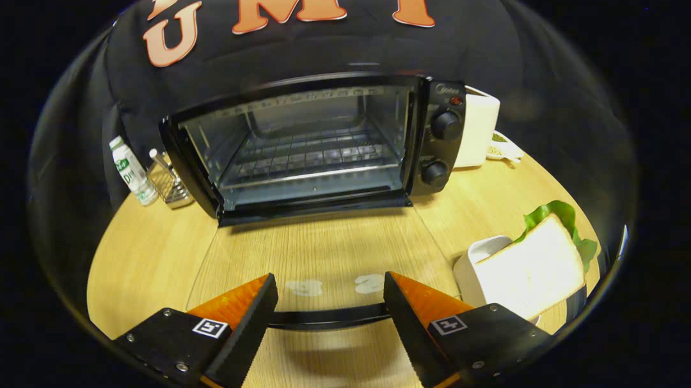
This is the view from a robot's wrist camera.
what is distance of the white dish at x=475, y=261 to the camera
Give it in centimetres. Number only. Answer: 18.4
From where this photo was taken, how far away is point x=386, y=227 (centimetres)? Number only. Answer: 26.6
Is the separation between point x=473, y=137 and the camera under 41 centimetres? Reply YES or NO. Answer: YES
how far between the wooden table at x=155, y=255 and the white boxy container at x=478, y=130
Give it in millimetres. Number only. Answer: 576
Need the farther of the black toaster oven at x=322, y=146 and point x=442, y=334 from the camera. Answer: black toaster oven at x=322, y=146
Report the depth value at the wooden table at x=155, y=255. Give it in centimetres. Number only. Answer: 21.5
